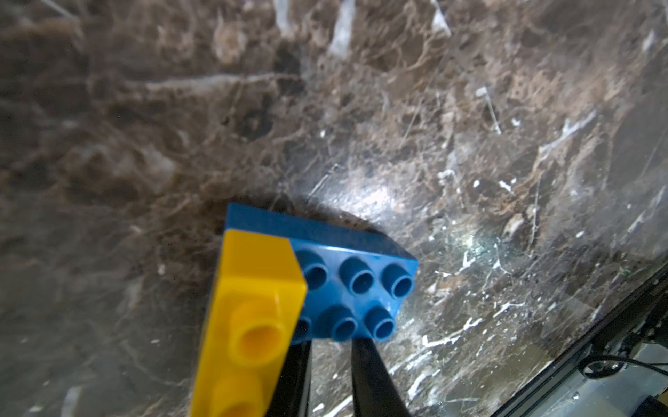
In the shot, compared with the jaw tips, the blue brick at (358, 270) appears higher.
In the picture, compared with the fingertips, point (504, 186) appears higher.
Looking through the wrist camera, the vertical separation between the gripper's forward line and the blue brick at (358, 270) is 4.1 cm up.
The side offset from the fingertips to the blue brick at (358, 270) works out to 0.8 cm right.
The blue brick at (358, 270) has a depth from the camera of 7.0 cm.
